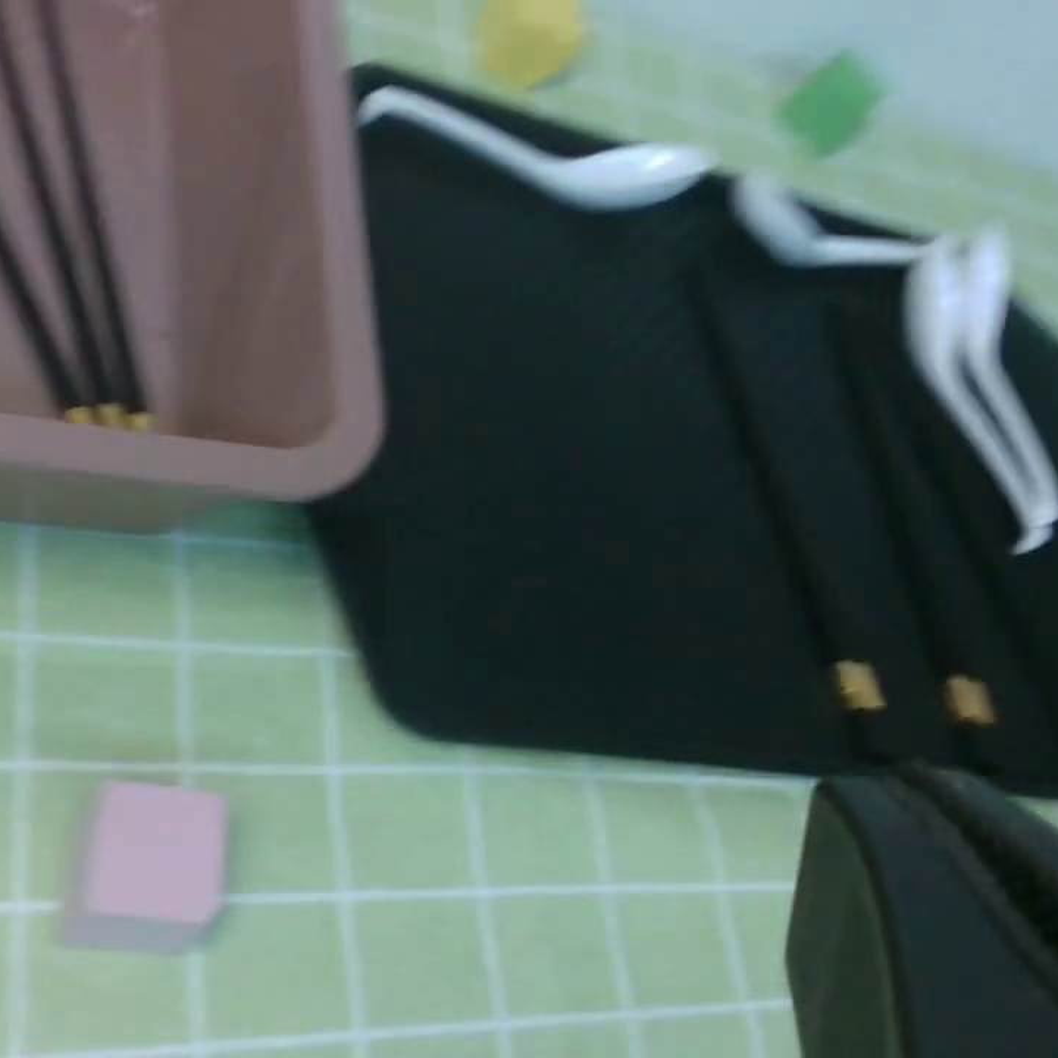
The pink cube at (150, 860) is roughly 38 mm across.
